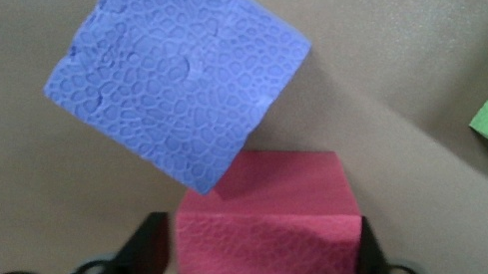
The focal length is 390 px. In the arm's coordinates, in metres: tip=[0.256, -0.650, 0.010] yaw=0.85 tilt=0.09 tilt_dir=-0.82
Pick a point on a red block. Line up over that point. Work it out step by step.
Red block: at (264, 246)
Going straight down, the gripper lands at: (258, 241)
Offset right in the picture ≈ 0.006 m
Offset up in the picture ≈ 0.021 m
Picture right, in the arm's axes = (cos(yaw), sin(yaw)) = (cos(0.85), sin(0.85)) = (0.660, 0.751)
Picture up, in the arm's axes = (-sin(yaw), cos(yaw)) = (-0.751, 0.660)
Move = offset right × picture right + offset up × picture up = 0.006 × (0.660, 0.751) + 0.021 × (-0.751, 0.660) = (-0.012, 0.018) m
New position = tip + move = (0.256, -0.650) + (-0.012, 0.018) = (0.244, -0.632) m
Length of the move = √((-0.012)² + 0.018²) = 0.022 m
Already lined up (within 0.02 m)? 0.022 ≥ 0.02, so no
